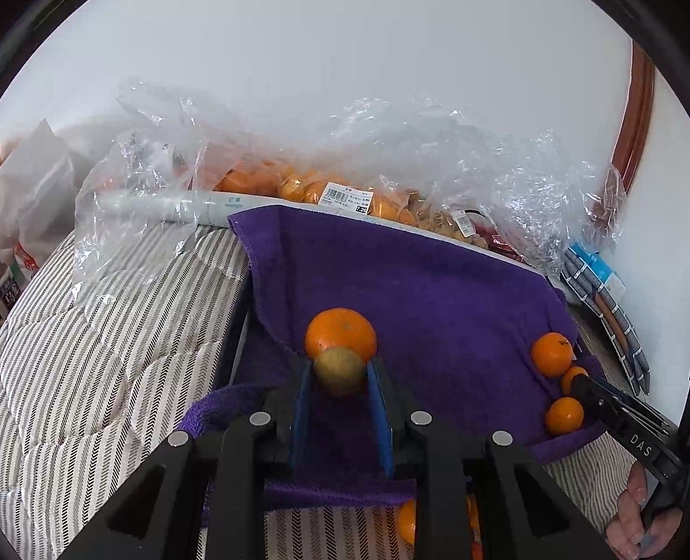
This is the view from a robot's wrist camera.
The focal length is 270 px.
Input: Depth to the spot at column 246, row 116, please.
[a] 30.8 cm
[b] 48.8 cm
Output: a
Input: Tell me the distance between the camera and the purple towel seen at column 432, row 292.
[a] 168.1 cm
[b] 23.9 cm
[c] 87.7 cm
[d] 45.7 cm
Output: b
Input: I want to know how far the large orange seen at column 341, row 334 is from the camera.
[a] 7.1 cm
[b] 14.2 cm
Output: b
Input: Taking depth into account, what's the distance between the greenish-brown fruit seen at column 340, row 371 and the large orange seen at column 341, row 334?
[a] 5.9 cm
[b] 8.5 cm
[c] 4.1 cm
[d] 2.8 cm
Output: d
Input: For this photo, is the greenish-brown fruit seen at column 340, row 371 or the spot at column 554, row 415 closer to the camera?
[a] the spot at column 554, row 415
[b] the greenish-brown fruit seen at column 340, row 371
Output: b
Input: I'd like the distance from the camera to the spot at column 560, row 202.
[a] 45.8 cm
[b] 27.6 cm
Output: b
